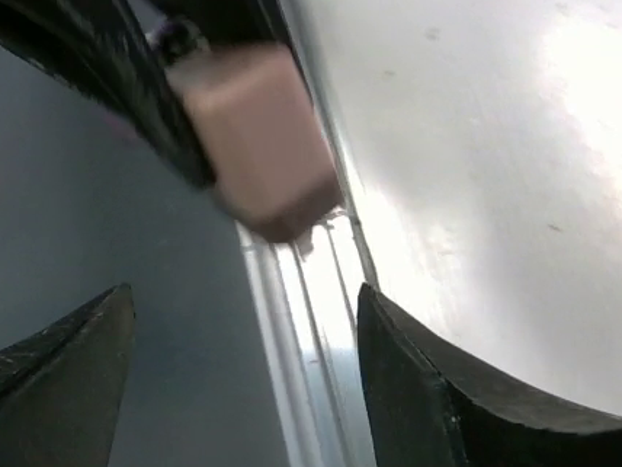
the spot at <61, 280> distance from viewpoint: 52.9 centimetres.
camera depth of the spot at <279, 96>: 12.9 centimetres.
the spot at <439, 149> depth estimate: 40.2 centimetres.
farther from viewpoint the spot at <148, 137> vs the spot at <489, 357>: The spot at <489, 357>.
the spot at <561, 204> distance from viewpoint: 36.2 centimetres.
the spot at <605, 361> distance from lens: 33.6 centimetres.
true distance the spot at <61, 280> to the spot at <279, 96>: 46.8 centimetres.
